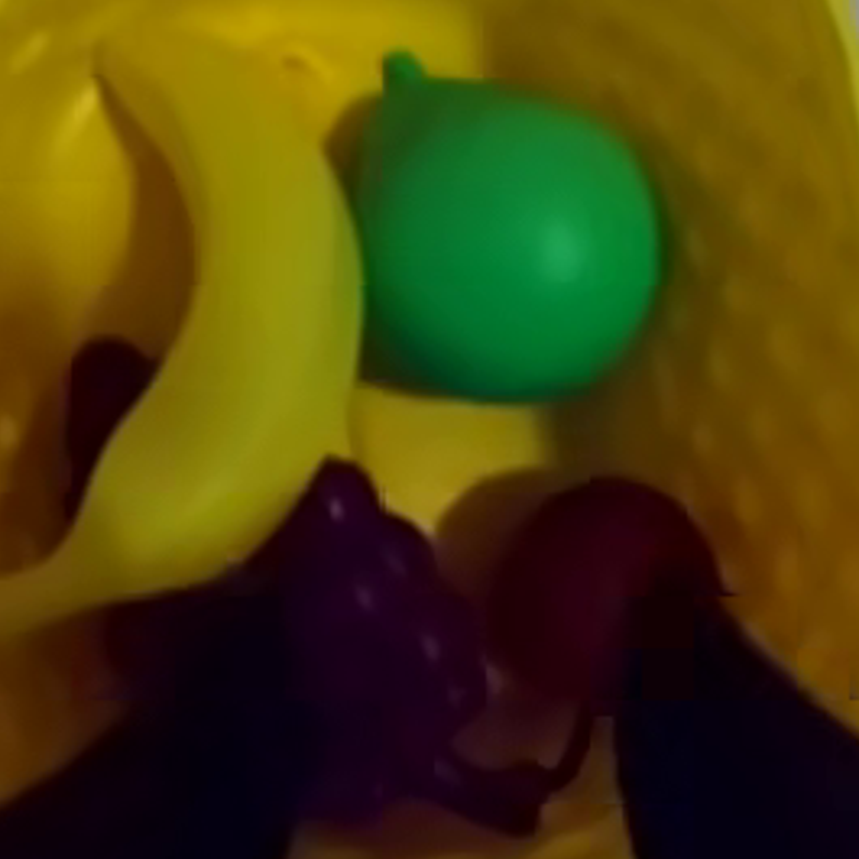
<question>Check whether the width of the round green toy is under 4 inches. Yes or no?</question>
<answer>Yes</answer>
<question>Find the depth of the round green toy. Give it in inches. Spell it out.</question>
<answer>Ten inches</answer>
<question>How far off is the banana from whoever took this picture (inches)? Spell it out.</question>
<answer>Ten inches</answer>
